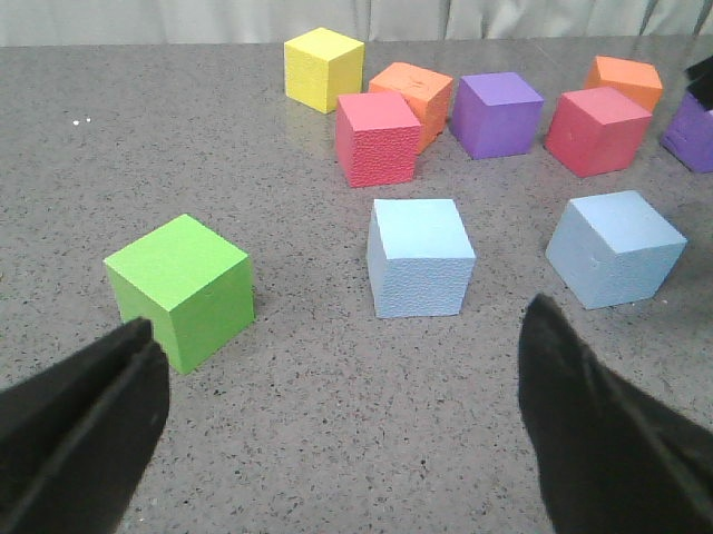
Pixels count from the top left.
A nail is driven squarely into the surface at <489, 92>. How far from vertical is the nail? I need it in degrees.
~2°

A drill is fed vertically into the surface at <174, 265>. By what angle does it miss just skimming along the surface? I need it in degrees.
~90°

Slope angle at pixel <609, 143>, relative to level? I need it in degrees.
~89°

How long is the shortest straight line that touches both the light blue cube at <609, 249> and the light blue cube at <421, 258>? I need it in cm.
~8.5 centimetres

